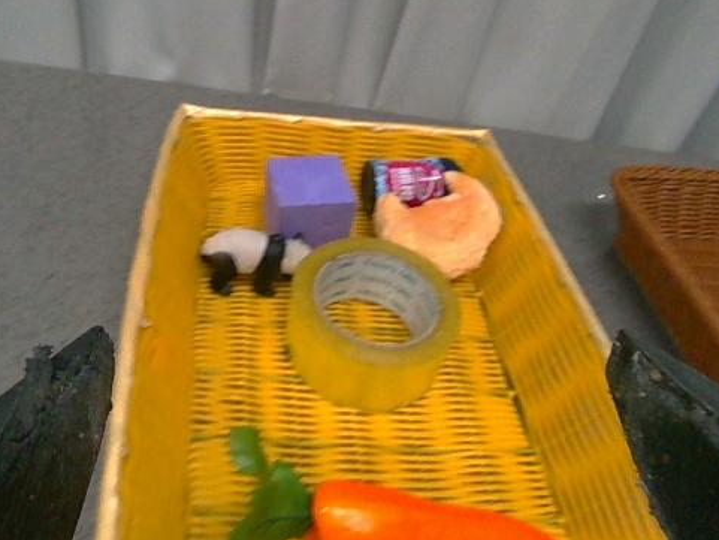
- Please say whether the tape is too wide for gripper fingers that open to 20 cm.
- No
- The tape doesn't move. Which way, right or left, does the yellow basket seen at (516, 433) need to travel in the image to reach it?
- Left
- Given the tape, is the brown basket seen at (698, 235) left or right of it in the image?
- Right
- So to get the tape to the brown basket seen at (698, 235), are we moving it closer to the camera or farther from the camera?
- Farther
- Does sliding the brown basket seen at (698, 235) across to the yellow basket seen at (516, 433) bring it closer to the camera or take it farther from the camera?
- Closer
